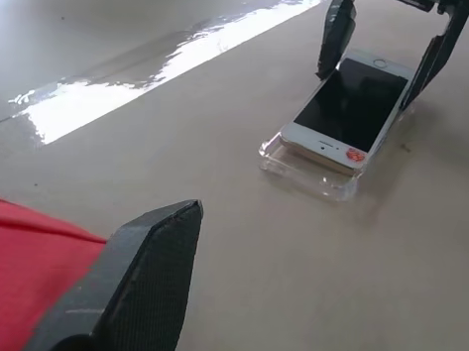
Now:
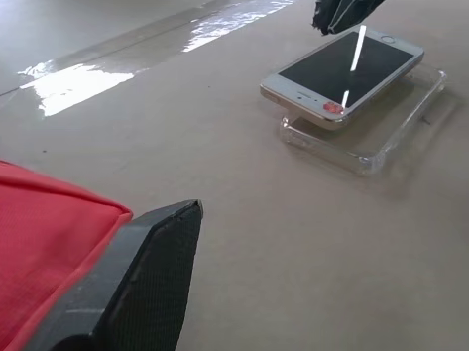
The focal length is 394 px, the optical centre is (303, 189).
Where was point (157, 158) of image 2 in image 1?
[145, 188]
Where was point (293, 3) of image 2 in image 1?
[281, 23]
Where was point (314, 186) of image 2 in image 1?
[294, 216]
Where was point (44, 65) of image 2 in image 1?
[35, 93]
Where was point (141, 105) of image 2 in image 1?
[130, 134]
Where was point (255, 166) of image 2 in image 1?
[238, 195]
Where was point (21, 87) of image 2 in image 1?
[12, 116]
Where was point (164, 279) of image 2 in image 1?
on the gripper
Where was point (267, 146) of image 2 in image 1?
[250, 175]
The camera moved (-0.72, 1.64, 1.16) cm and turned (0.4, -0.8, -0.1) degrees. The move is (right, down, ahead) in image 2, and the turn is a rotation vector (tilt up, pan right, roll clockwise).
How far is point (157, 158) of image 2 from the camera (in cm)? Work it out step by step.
Same point in image 1: (145, 188)
Lens distortion: small
Corrected for the turn = (145, 188) rotated by (-0.4, 0.8, 0.1) degrees = (151, 190)
Parallax in y = 190 - 158 = 32 px
Pixels from centre = 190 - 189 = 1 px
Depth = (focal length · move down - pixels from centre · move ahead) / parallax = (394 · 1.64 - 1 · 1.16) / 32 = (646.16 - 1.16) / 32 = 645 / 32 = 20.2 cm
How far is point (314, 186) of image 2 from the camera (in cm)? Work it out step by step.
Same point in image 1: (294, 216)
Lens distortion: small
Corrected for the turn = (294, 216) rotated by (-0.4, 0.8, 0.1) degrees = (299, 219)
Parallax in y = 219 - 186 = 33 px
Pixels from centre = 219 - 189 = 30 px
Depth = (focal length · move down - pixels from centre · move ahead) / parallax = (394 · 1.64 - 30 · 1.16) / 33 = (646.16 - 34.8) / 33 = 611.36 / 33 = 18.5 cm
